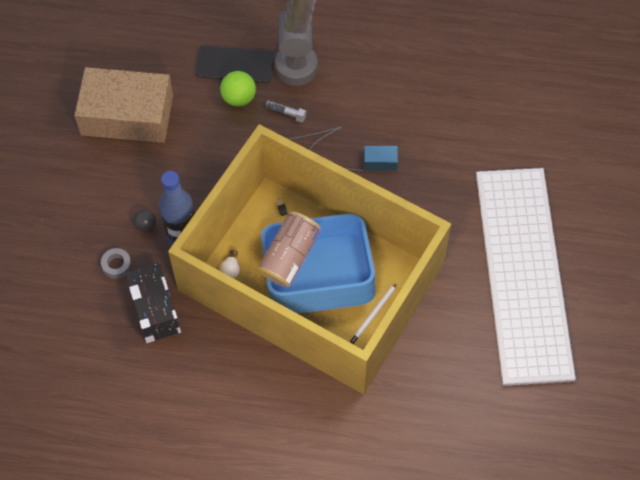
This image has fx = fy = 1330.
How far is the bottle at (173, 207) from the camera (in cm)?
237.8
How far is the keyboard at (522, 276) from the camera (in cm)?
244.8
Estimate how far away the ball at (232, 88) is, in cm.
262.2
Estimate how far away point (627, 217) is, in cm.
254.4
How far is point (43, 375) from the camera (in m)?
2.410
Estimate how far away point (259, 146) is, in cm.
245.9
